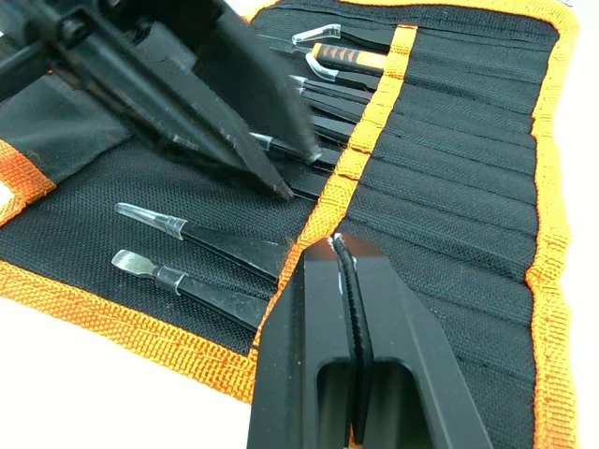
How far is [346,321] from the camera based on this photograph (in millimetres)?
63

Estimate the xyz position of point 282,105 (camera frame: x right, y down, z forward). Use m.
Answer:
(-0.006, -0.039, 0.121)

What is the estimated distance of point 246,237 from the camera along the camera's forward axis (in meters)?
0.113

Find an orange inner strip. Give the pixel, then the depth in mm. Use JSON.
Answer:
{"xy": [360, 140], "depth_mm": 136}

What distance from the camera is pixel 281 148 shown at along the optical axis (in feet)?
0.413

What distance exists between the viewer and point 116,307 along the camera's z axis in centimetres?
9.7

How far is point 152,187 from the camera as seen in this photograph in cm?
12.5

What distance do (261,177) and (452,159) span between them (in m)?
0.071

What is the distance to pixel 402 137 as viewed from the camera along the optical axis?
14.0 cm

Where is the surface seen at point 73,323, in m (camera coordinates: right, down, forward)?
(-0.060, 0.027, 0.096)

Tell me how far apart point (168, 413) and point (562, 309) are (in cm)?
10.3

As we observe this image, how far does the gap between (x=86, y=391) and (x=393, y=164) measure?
4.43 inches

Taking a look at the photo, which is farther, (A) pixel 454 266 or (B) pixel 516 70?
(B) pixel 516 70

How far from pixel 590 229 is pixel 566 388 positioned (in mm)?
55

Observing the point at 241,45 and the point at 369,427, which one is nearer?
the point at 369,427

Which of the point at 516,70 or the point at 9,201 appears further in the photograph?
the point at 516,70

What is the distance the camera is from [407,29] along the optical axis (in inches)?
7.30

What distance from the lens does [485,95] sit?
155 millimetres

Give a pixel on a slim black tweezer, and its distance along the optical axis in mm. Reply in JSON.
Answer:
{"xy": [355, 323], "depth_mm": 64}
